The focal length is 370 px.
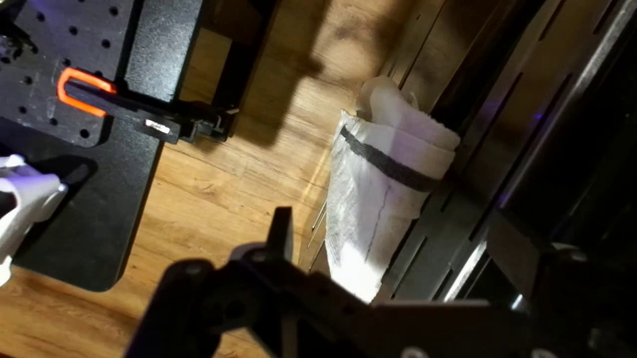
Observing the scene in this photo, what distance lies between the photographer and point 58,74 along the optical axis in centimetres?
29.0

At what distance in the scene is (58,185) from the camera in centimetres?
31.4

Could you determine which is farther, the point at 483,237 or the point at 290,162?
the point at 290,162

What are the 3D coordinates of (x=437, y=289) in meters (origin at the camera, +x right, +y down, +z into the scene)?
(0.088, 0.083, 0.277)

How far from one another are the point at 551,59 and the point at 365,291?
0.735 ft

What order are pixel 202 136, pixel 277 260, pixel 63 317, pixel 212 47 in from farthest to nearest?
1. pixel 63 317
2. pixel 202 136
3. pixel 212 47
4. pixel 277 260

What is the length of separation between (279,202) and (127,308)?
0.663m

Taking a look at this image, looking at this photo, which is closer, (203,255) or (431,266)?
(431,266)

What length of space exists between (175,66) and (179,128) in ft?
0.211

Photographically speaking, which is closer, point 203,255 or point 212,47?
point 212,47

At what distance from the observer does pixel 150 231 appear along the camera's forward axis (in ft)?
3.953

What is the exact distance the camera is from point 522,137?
26.3 centimetres

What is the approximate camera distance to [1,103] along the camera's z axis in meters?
0.297

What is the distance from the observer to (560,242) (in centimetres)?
21.3

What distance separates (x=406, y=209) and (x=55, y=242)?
12.62 inches

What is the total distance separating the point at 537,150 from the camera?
0.243m

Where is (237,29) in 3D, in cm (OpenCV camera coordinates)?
(-18.9, -33.8, 82.0)

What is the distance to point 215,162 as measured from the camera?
115.5 cm

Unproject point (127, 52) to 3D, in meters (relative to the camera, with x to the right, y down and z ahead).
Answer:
(-0.155, -0.102, 0.292)

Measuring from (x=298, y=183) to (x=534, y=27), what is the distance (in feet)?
3.045

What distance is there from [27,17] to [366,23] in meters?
0.958

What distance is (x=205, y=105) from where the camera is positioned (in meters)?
0.376

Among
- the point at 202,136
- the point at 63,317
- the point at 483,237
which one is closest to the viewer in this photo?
the point at 483,237
